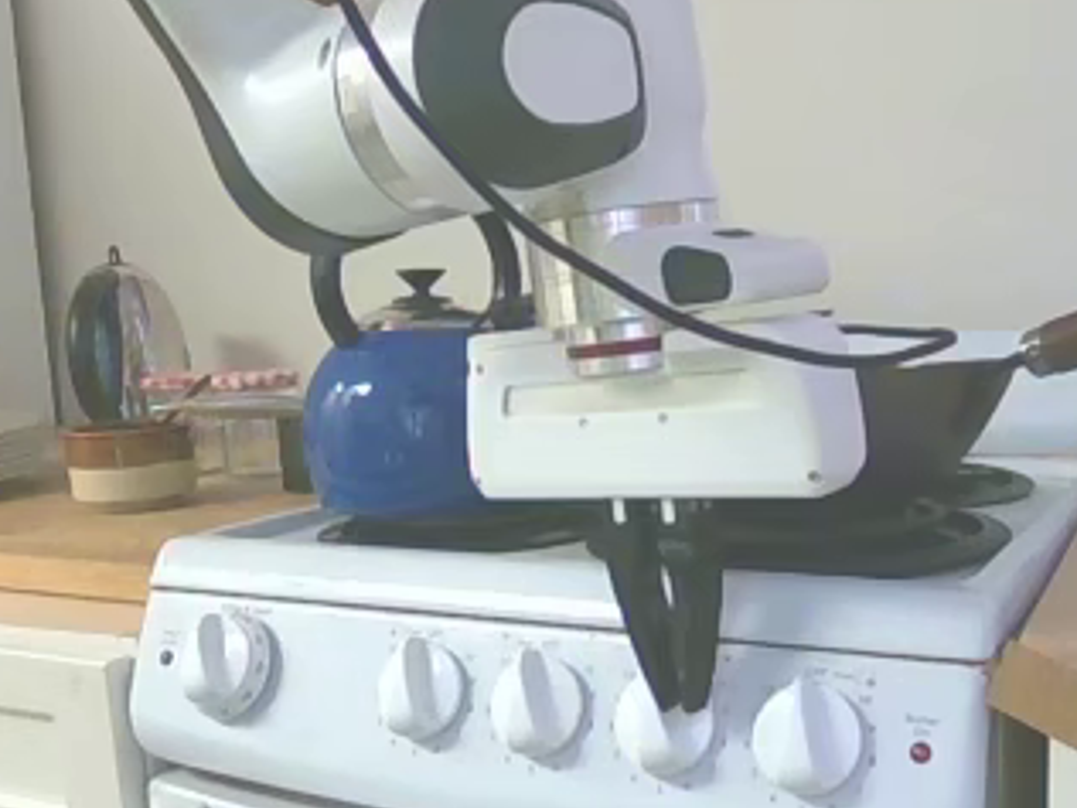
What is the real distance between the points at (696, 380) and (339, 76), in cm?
18.8
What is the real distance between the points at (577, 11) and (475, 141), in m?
0.066
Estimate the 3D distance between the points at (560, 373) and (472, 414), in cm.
6.2
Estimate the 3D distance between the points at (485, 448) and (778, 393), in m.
0.170
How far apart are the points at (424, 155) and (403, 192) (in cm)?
2.8
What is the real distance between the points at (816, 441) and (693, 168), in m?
0.130
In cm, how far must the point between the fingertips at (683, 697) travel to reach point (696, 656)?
2.5
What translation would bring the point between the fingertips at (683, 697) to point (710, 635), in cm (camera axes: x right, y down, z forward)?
1.2, -2.9, -0.6
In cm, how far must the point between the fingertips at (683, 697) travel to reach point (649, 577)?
5.9
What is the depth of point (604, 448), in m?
0.600
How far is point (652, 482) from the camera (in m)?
0.585
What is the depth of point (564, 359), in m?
0.607
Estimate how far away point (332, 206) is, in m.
0.541
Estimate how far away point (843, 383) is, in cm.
54.3
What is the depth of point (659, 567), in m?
0.599
